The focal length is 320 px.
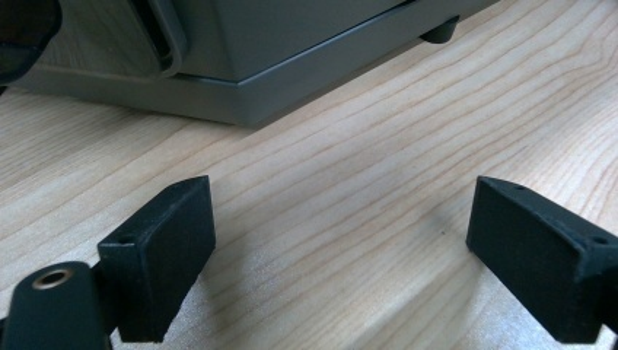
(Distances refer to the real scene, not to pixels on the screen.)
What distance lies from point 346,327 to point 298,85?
101mm

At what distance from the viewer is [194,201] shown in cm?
8.4

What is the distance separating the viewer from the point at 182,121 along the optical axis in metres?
0.161

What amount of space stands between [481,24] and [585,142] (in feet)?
0.322

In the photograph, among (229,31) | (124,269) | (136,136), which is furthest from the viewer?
(136,136)

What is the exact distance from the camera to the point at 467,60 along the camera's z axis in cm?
18.4

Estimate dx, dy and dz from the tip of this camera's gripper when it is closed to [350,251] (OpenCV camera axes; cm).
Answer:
(0.7, 2.3, 1.2)

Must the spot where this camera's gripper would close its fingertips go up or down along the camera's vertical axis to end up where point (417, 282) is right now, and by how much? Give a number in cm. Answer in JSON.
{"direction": "down", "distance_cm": 3.3}

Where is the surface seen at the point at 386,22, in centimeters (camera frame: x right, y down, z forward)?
(3.8, -7.6, 15.6)

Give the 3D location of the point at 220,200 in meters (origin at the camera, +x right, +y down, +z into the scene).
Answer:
(-0.038, 0.011, 0.135)

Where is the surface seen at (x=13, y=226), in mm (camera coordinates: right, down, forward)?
(-124, 22, 132)

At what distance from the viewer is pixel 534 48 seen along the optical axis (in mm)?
189

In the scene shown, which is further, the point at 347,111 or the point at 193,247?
the point at 347,111

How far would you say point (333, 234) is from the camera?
0.423 feet

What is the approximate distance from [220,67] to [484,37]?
0.551ft

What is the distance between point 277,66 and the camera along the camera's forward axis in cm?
12.8

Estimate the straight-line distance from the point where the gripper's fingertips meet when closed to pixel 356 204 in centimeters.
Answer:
2.5

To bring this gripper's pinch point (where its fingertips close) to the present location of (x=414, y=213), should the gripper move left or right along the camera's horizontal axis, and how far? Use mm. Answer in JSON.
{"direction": "right", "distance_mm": 35}

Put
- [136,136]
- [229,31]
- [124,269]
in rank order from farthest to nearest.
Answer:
[136,136]
[229,31]
[124,269]

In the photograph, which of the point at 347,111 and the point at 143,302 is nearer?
the point at 143,302

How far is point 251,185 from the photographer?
5.56 inches

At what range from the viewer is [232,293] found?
0.382 feet

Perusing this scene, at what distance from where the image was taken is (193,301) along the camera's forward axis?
11.3cm

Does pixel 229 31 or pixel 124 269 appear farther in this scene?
pixel 229 31

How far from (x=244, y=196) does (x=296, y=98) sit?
5.1cm

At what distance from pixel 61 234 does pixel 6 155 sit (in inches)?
2.34

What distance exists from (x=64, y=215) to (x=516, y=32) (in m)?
0.265
